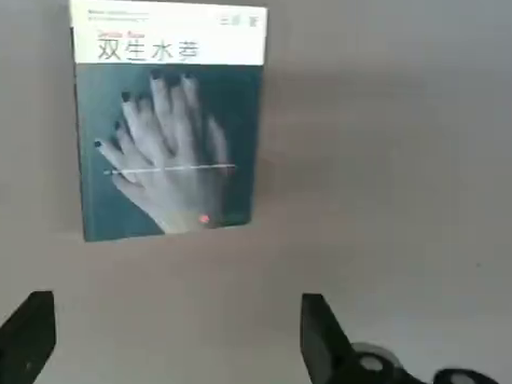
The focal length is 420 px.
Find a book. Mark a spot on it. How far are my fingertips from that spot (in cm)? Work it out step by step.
Where the fingertips would meet: at (180, 299), depth ≈ 15.6 cm
Book: at (168, 71), depth ≈ 36.3 cm
Ahead = object depth - fingertip depth = 36.3 - 15.6 = 20.7 cm
Right of the fingertips ≈ -2.1 cm
Down from the fingertips ≈ -13.0 cm
Distance = sqrt(ahead^2 + right^2 + down^2) = sqrt(20.7^2 + (-2.1)^2 + (-13.0)^2) = 24.5 cm
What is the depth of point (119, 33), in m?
0.343
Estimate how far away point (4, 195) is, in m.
0.402
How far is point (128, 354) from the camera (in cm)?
47.3
